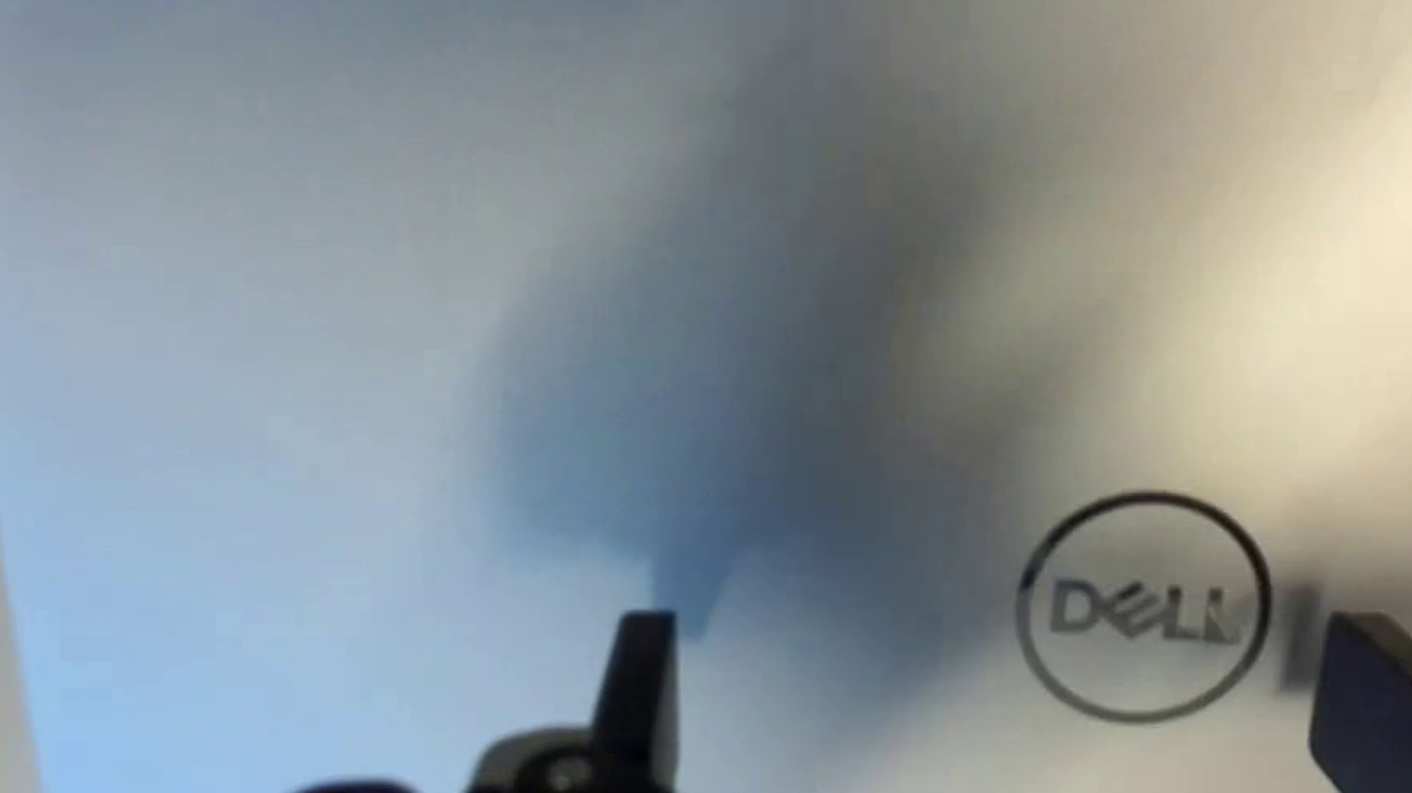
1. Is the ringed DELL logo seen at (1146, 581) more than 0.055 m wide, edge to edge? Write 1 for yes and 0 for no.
0
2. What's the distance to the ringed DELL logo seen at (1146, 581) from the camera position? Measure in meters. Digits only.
0.170
